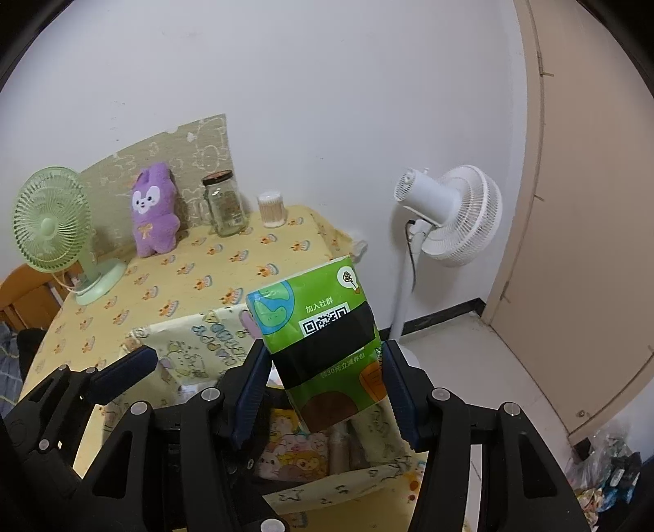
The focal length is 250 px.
Looking at a see-through print of this image from behind, is the green tissue pack to the left or right of the purple plush toy? Answer: left
A rope from the camera is just long enough to reach the purple plush toy. Would it reach the green tissue pack too? Answer: yes
To help someone find the green tissue pack, should I tell them to look left of the purple plush toy in the image? Answer: no
For the green tissue pack and the purple plush toy to be equally far from the camera by moving only the green tissue pack, should the green tissue pack go toward the camera or away from the camera? Answer: away from the camera
Which of the green tissue pack or the purple plush toy would a compact lightbox more easily hold for photographing? Answer: the green tissue pack
